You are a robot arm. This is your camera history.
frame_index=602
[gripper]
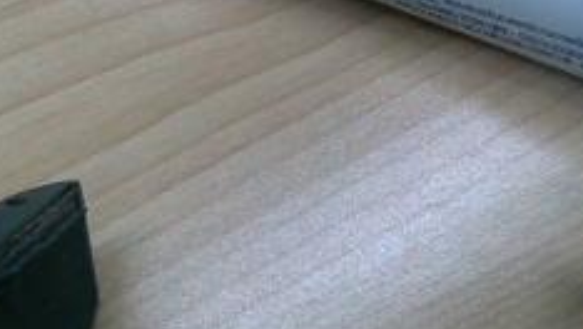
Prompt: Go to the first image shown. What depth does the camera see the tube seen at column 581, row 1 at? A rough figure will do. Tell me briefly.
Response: Roughly 0.10 meters from the viewpoint.

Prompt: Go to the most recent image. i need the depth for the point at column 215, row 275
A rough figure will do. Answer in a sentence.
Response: Its depth is about 0.10 meters.

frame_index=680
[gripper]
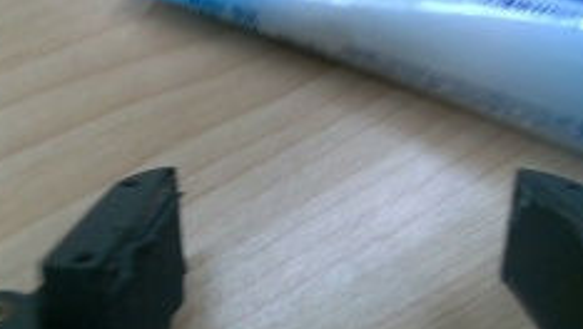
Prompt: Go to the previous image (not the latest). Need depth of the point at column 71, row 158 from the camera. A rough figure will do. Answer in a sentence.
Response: The depth is 0.11 meters.

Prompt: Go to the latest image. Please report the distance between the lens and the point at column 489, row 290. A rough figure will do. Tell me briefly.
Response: 0.12 meters.

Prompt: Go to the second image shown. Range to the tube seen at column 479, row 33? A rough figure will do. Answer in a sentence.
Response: That's 0.12 meters.

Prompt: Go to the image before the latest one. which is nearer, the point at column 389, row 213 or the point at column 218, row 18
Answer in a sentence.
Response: That's the point at column 389, row 213.

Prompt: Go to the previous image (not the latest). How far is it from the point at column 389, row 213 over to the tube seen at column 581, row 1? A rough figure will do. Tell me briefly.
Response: About 0.05 meters, straight-line.

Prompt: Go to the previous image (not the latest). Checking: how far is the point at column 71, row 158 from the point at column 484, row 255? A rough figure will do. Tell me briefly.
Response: ~0.08 meters

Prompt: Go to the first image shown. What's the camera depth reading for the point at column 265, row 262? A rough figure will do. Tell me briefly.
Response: About 0.10 meters from the camera.

